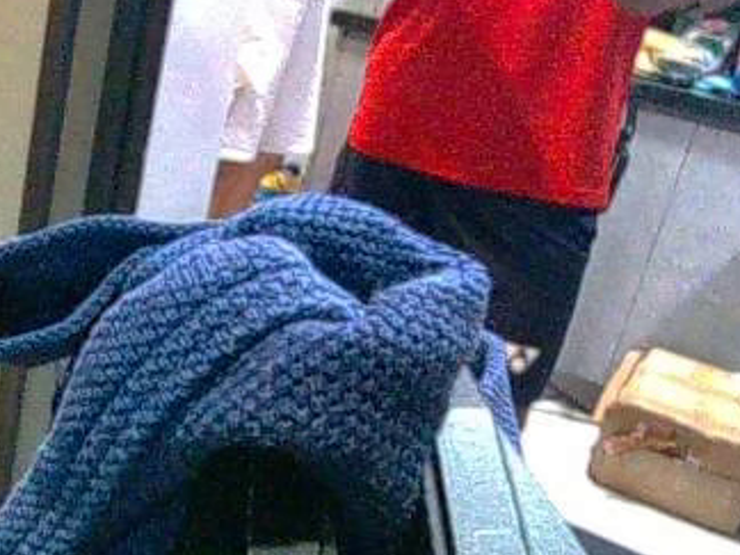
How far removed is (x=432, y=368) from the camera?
76 millimetres

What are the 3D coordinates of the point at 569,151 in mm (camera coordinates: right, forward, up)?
(221, 1065, 141)

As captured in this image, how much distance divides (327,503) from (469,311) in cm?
2.1

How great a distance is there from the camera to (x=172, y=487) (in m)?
0.078

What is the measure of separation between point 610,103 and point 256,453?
41.25 inches

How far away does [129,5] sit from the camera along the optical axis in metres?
0.980

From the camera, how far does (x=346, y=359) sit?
0.073 m

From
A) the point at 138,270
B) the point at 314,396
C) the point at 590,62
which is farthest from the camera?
the point at 590,62

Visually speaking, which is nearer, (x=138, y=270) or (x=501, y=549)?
(x=501, y=549)

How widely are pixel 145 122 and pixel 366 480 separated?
1028mm

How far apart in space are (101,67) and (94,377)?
0.986 m

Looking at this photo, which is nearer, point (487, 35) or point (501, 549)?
point (501, 549)

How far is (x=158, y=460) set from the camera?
7.7 cm

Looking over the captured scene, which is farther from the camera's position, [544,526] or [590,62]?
[590,62]

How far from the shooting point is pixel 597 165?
42.49 inches

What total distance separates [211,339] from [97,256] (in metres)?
0.039

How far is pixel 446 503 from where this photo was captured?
0.076m

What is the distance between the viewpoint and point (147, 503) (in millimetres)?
79

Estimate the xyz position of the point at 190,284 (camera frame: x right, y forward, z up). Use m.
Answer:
(-0.015, 0.078, -0.001)

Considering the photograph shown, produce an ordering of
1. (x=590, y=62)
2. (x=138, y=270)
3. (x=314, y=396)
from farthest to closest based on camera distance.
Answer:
(x=590, y=62), (x=138, y=270), (x=314, y=396)

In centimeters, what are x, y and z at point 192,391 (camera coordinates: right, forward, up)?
(-1.4, 7.4, -0.9)

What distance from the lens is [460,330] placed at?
0.080 m

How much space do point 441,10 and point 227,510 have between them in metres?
1.052
